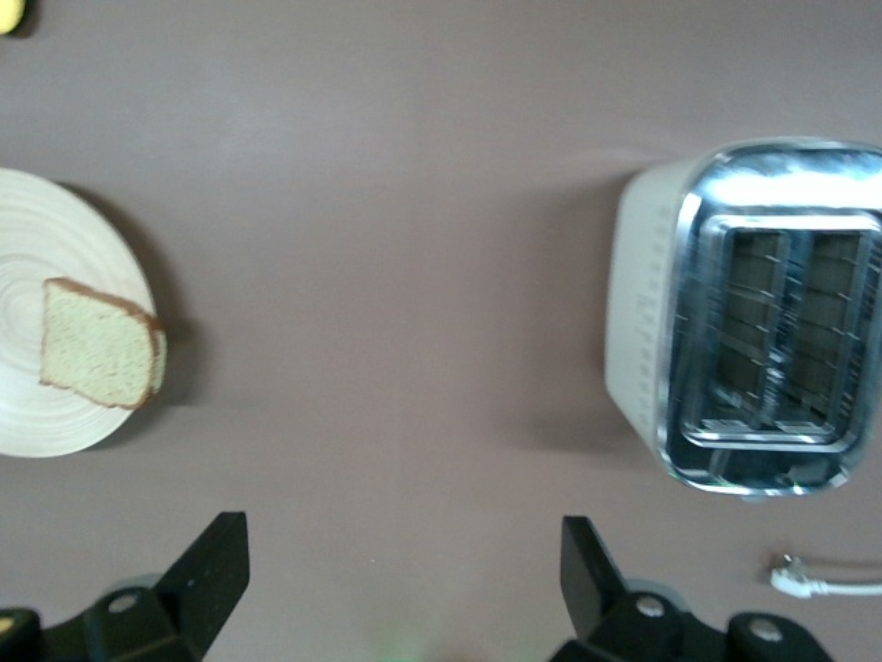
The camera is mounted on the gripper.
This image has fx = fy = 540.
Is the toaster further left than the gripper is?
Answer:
no
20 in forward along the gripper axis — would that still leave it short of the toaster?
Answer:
no
